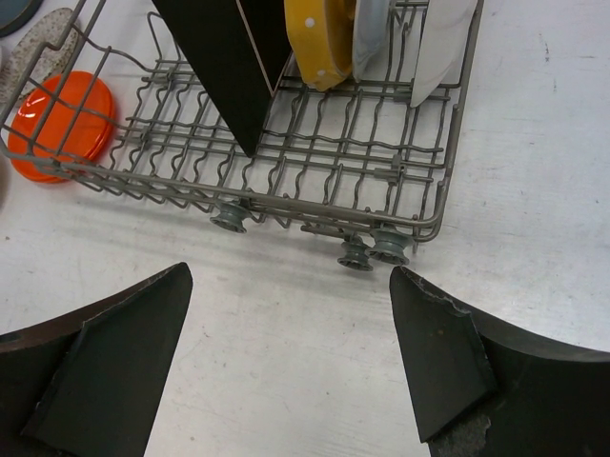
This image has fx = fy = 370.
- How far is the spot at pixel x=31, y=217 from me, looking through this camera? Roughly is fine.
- 0.45 m.
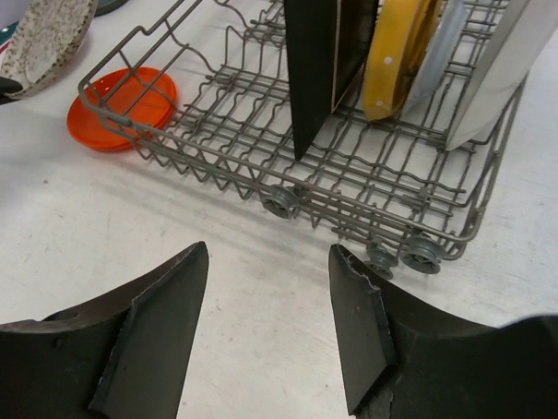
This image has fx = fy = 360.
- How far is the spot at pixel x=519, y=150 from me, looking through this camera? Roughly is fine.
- 0.39 m.
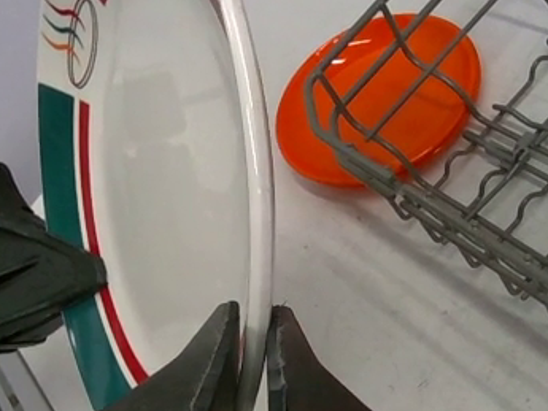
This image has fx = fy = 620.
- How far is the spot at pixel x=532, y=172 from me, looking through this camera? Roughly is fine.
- 0.37 m.
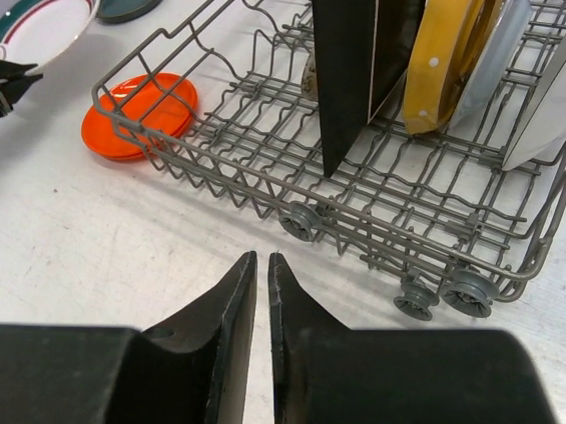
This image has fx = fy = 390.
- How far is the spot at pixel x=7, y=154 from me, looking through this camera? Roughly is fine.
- 0.54 m.
